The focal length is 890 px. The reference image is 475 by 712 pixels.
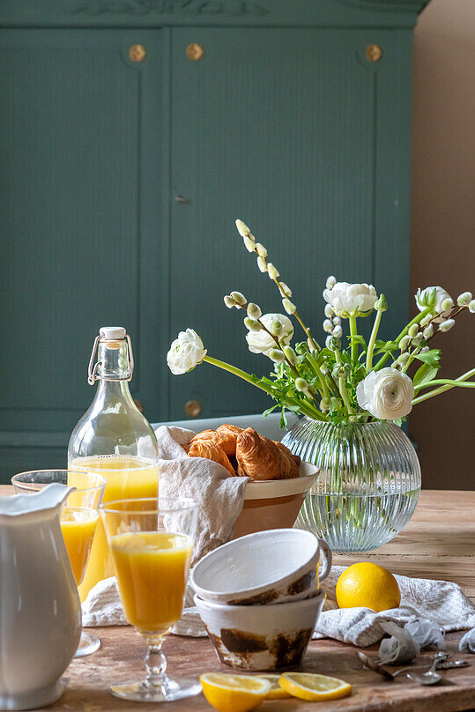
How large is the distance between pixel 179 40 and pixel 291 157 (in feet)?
1.49

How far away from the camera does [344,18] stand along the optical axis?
2437 mm

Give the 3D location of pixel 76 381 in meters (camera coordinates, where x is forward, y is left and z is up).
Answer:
(2.56, 0.47, -0.07)

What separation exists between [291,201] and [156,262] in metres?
0.42

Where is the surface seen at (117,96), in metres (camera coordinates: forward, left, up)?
(2.50, 0.34, 0.74)

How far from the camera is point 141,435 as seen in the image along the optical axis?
989 millimetres

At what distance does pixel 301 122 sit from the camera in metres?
2.49

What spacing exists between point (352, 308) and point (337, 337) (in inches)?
2.5

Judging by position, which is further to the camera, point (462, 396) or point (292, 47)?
point (462, 396)

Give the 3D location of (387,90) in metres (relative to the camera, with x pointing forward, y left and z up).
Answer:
(2.48, -0.42, 0.75)

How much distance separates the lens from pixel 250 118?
2485 millimetres

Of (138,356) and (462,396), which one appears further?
(462,396)

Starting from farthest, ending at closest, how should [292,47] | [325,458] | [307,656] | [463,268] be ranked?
[463,268], [292,47], [325,458], [307,656]

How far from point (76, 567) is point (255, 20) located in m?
1.99

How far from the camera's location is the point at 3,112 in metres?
2.50

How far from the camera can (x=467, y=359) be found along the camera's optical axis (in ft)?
9.91

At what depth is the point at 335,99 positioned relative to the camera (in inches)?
97.6

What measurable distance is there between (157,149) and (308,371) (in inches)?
59.6

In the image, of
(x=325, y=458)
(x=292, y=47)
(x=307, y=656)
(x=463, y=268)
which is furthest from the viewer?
(x=463, y=268)

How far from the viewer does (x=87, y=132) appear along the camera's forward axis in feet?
8.23

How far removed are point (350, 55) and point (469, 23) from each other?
0.71 metres

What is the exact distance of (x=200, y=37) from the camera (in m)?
2.45
